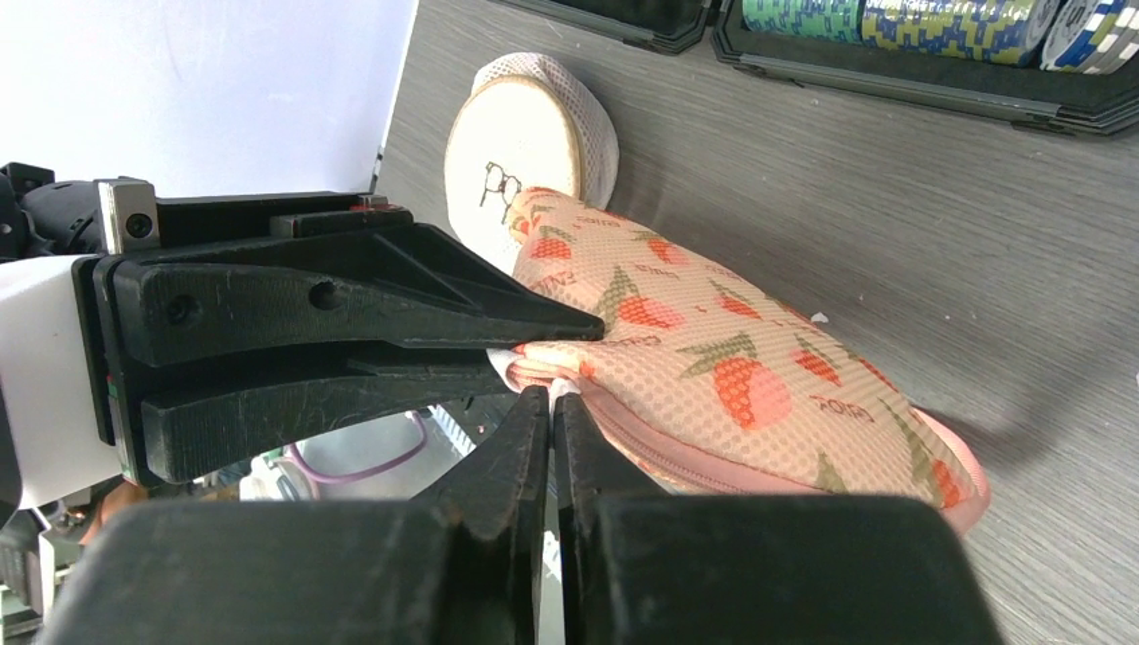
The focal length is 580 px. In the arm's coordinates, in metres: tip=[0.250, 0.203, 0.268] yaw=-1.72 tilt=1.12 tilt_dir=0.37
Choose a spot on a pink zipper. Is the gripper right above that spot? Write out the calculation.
Pink zipper: pixel (692, 465)
Going straight down, the gripper lands at: (877, 367)
Offset right in the picture ≈ 0.026 m (as if seen from straight overhead; perspective puts the point's pixel left of the landing spot)
Offset up in the picture ≈ -0.017 m
Picture right, in the arm's axes = (cos(yaw), sin(yaw)) = (cos(-1.72), sin(-1.72)) = (-0.149, -0.989)
Picture up, in the arm's axes = (-sin(yaw), cos(yaw)) = (0.989, -0.149)
Move = offset right · picture right + offset up · picture up = 0.026 · (-0.149, -0.989) + (-0.017) · (0.989, -0.149) = (-0.021, -0.023) m
Target = tip + move = (0.250, 0.203) + (-0.021, -0.023) = (0.229, 0.180) m
Distance to move = √((-0.021)² + (-0.023)²) = 0.031 m
Lined up (within 0.02 m)? 0.031 ≥ 0.02, so no
